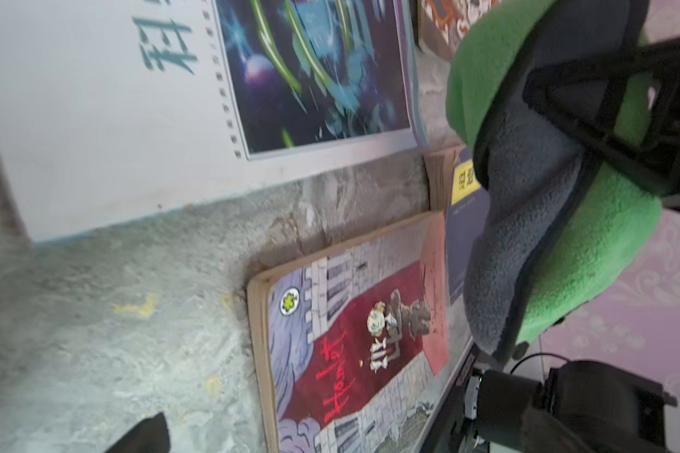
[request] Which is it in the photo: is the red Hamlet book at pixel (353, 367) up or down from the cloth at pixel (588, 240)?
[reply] down
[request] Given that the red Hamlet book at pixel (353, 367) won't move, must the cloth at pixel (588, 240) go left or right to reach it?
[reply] left
